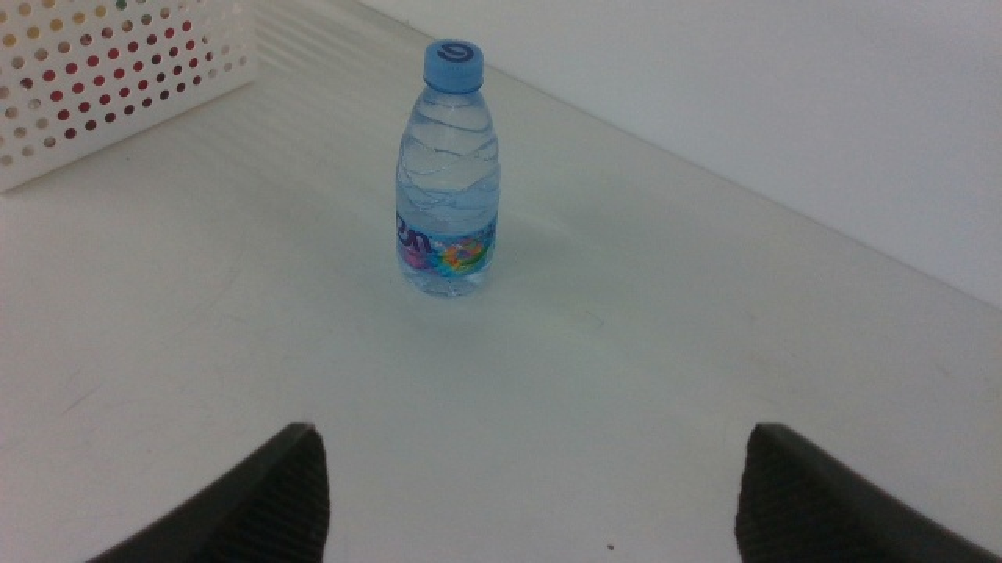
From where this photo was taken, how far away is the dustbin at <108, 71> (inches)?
Approx. 21.1 in
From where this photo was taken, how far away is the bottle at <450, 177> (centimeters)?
Approx. 40.8 cm
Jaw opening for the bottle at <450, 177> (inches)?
Approx. 2.4 in
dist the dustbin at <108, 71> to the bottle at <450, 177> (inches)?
Approx. 12.2 in
